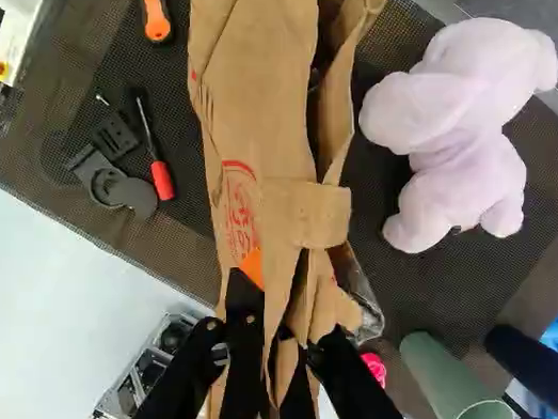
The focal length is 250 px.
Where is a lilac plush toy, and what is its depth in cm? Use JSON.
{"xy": [464, 130], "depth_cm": 29.9}
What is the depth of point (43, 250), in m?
1.133
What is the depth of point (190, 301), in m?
1.169
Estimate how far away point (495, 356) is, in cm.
47.3
